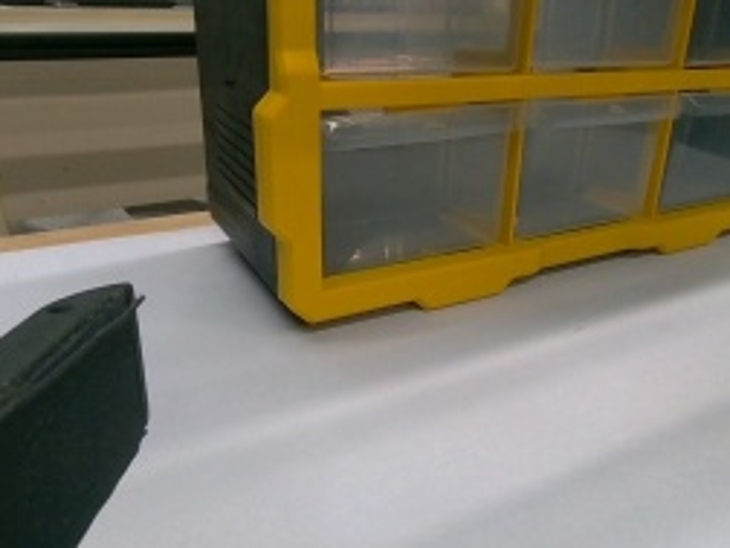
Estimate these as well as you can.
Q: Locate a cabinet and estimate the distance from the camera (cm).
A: (415,279), 32 cm
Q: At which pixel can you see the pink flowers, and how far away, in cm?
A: This photo doesn't show any pink flowers.
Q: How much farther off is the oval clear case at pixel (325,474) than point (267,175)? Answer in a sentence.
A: There isn't an oval clear case in this view.
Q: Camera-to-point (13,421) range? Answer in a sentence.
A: I'd estimate 6 cm.
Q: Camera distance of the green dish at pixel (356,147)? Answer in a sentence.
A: No green dish in view, so I can't say.
